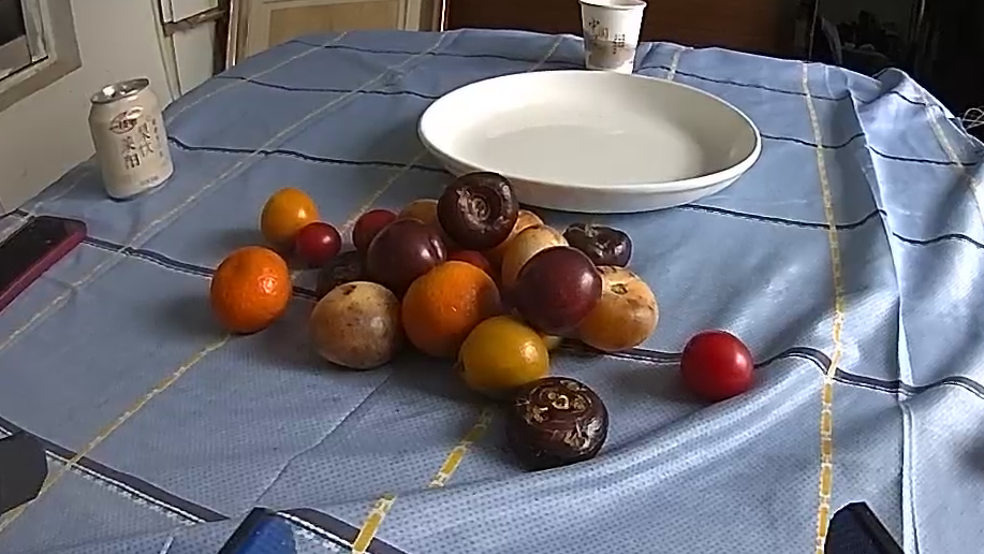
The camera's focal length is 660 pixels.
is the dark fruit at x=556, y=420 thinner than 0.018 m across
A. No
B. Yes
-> A.
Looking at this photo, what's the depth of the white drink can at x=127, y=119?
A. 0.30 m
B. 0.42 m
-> B.
